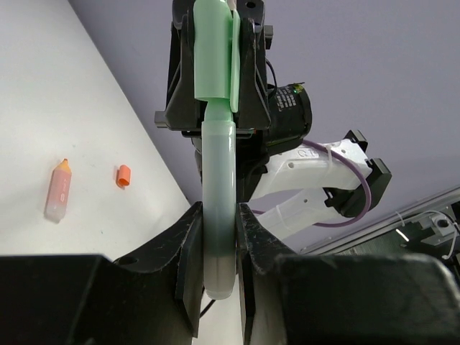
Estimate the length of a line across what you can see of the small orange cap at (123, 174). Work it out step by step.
Physical span ≈ 4.3 cm
Opposite edges: (122, 186), (124, 165)
Span in the image = √((124 - 122)² + (186 - 165)²) = 21 px
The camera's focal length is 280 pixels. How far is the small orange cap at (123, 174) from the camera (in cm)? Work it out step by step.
Distance from the camera = focal length · physical span / span in the image = 280 · 4.3 / 21 = 57.3 cm
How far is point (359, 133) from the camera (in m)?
0.428
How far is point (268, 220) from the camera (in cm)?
51.0
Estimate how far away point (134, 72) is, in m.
0.774
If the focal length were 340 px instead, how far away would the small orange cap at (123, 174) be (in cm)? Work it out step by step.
Distance from the camera = focal length · physical span / span in the image = 340 · 4.3 / 21 = 69.6 cm
